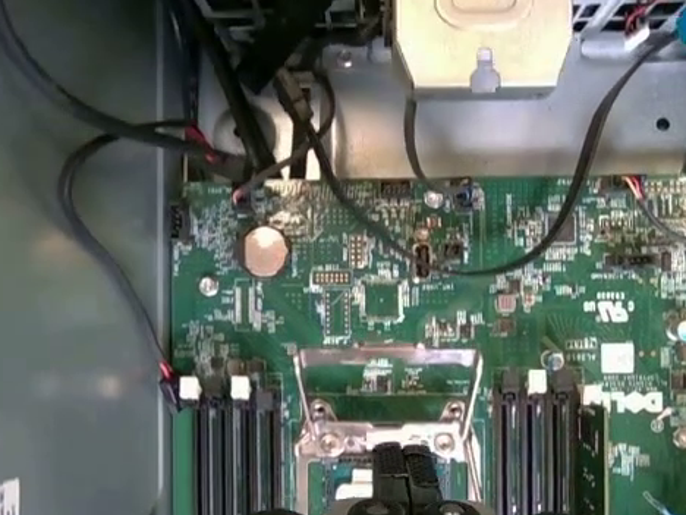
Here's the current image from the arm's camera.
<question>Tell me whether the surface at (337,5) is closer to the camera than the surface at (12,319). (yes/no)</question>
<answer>No</answer>
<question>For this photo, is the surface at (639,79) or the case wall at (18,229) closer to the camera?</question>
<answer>case wall at (18,229)</answer>
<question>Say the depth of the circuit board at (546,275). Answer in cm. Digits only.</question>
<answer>23.5</answer>
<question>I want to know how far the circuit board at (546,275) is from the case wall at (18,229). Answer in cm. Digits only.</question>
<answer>18.8</answer>
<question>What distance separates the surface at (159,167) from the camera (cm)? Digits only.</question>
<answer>24.0</answer>
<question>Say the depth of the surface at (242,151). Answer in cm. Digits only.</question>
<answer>26.1</answer>
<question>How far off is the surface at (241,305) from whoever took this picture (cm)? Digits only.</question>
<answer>24.3</answer>
